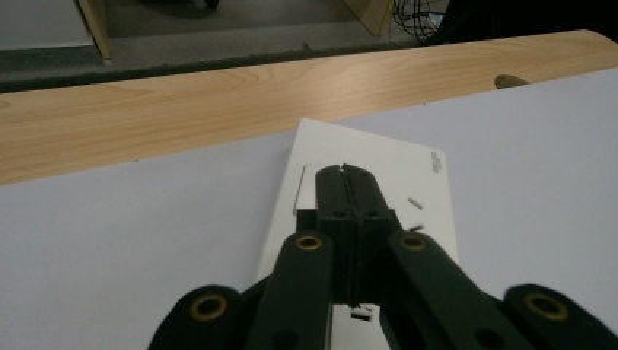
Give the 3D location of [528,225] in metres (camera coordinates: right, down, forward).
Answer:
(0.132, 0.030, 0.190)

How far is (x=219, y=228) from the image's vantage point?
0.157 m

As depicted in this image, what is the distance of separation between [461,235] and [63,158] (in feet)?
0.789

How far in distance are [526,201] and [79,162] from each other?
28.1 cm

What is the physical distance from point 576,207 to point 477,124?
0.273 ft

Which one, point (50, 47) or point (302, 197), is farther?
point (50, 47)

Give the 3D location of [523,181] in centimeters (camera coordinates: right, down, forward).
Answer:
(14.4, 0.4, 21.1)

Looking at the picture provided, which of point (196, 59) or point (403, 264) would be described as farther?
point (196, 59)

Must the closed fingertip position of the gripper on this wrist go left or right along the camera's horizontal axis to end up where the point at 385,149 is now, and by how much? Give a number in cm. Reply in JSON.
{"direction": "right", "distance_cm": 3.2}

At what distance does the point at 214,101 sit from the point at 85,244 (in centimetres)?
13.5

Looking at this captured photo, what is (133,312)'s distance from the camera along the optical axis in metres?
0.129

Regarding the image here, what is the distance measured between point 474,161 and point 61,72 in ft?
4.402

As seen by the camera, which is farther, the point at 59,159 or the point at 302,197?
the point at 59,159

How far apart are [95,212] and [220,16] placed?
1.533 m

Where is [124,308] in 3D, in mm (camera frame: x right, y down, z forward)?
(-76, 55, 129)

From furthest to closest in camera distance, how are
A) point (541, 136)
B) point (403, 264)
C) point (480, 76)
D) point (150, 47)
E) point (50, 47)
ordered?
1. point (150, 47)
2. point (50, 47)
3. point (480, 76)
4. point (541, 136)
5. point (403, 264)

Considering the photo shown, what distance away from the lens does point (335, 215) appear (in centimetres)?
8.4

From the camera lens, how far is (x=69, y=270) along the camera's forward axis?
0.442 feet

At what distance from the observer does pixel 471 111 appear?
24.7 cm

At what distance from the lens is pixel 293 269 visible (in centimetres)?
6.5

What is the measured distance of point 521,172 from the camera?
0.216 metres

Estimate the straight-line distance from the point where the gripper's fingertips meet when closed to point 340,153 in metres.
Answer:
0.056

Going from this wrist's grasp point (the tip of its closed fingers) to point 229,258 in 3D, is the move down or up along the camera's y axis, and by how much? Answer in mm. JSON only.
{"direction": "down", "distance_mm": 32}

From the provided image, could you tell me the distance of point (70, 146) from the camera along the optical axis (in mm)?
197

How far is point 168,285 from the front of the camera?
5.42 inches

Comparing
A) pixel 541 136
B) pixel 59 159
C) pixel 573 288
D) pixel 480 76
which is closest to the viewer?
pixel 573 288

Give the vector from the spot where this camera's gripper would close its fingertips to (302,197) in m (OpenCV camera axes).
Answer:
(-0.013, 0.003, 0.030)
